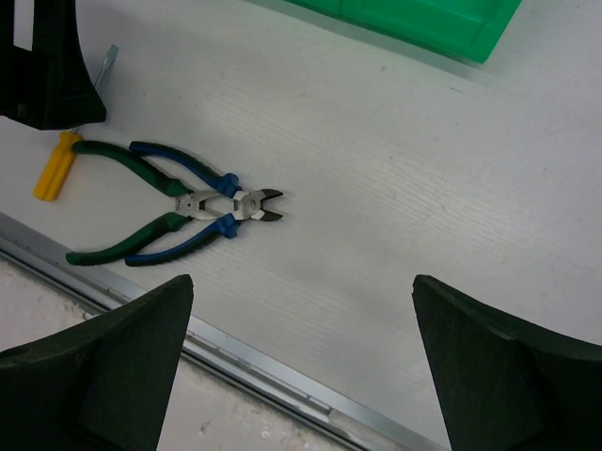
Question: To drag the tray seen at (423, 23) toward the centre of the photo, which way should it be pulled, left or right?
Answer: Left.

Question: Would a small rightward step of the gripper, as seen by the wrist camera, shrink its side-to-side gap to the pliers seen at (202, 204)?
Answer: No.

